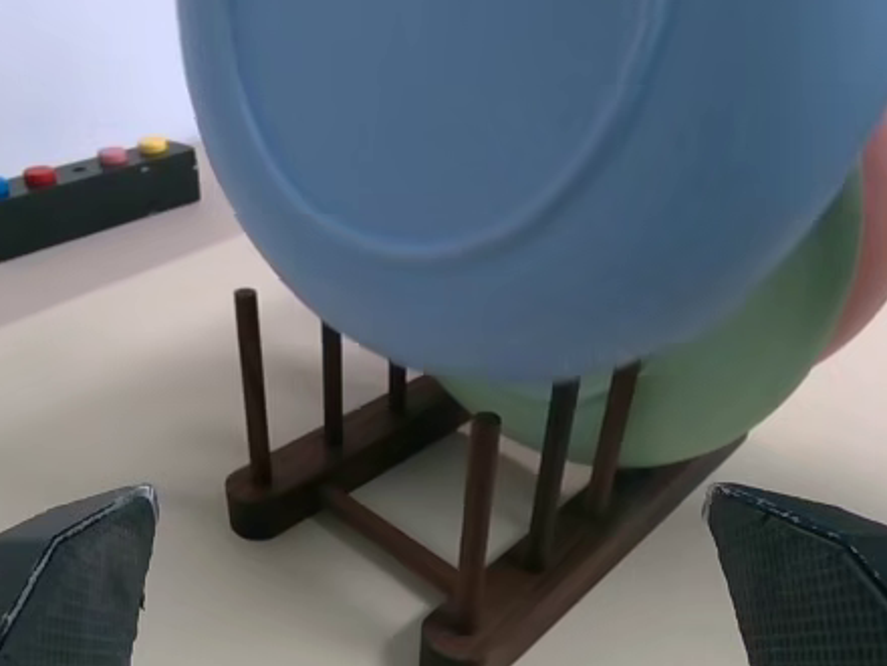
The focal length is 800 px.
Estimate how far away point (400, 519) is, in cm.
31.2
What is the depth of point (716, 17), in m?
0.137
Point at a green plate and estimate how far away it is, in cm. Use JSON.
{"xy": [706, 390], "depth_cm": 25.7}
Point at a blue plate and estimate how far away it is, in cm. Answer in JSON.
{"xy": [523, 168], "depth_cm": 16.8}
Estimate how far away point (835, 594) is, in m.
0.075
